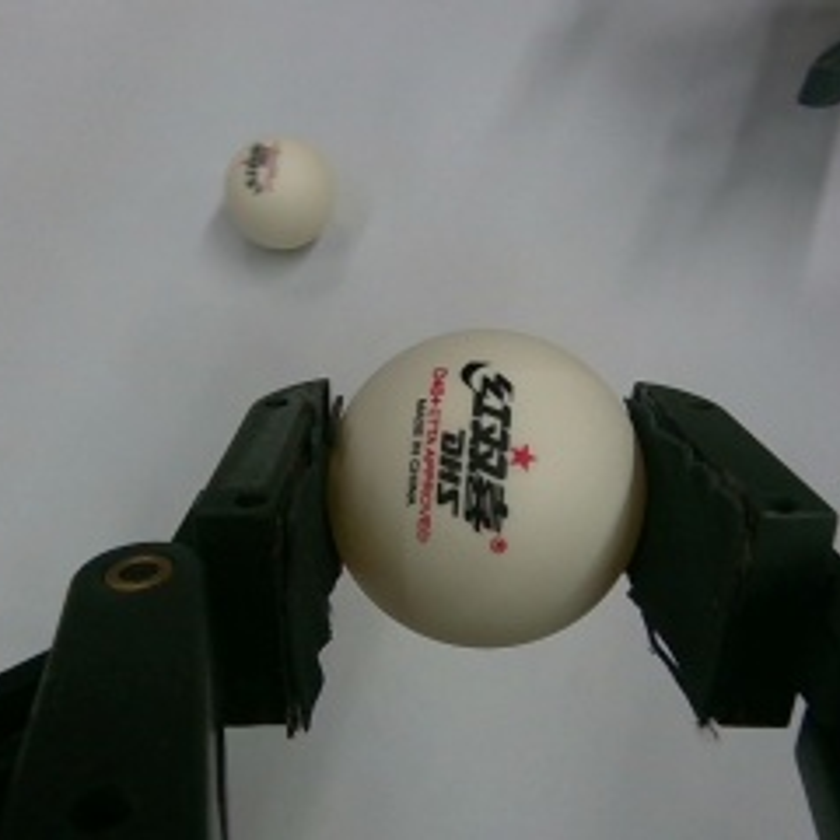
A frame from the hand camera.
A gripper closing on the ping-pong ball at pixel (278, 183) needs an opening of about 4 cm.
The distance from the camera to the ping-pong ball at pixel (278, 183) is 26 cm.
